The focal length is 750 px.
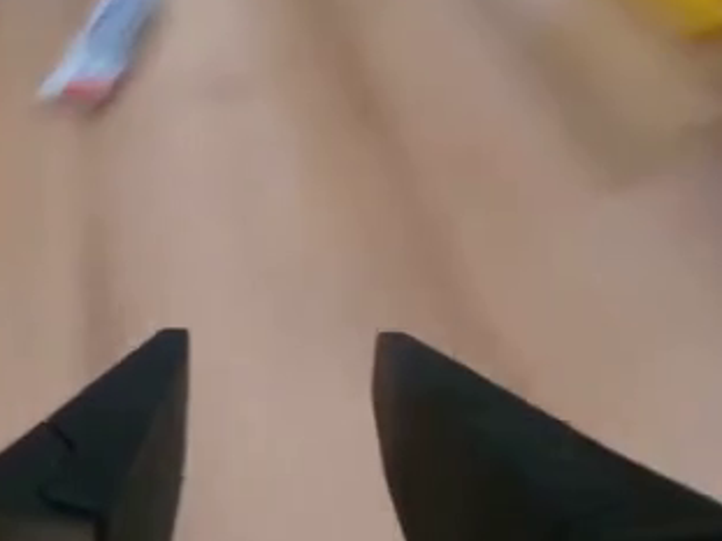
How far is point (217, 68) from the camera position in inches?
14.05

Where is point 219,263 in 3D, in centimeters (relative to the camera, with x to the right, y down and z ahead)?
(-5.5, -0.3, 28.5)

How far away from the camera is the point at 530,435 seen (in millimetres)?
78

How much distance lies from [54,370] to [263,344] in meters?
0.08

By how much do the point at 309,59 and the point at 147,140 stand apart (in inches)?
3.48

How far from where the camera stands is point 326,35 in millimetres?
369

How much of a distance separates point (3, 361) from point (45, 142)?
0.382ft

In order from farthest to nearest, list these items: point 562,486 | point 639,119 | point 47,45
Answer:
point 47,45 → point 639,119 → point 562,486

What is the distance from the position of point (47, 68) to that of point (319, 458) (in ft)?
0.82

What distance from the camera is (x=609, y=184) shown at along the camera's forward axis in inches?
12.10

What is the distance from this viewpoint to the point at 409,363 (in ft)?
0.32

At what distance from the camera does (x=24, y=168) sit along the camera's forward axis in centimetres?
31.9

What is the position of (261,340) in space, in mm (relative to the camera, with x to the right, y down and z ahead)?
(-36, 24, 266)

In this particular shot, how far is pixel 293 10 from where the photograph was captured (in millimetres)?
382

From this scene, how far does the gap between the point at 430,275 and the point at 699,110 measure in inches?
5.46

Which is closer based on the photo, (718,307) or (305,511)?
(305,511)

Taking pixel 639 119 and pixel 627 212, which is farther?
pixel 639 119

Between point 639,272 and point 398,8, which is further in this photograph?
point 398,8

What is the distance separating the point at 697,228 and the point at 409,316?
0.358 feet

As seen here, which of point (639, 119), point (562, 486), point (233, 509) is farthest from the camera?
point (639, 119)

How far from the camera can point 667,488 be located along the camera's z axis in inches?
2.77

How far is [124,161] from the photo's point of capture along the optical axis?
1.048ft

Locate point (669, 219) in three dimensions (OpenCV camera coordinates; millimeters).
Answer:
(110, -19, 297)
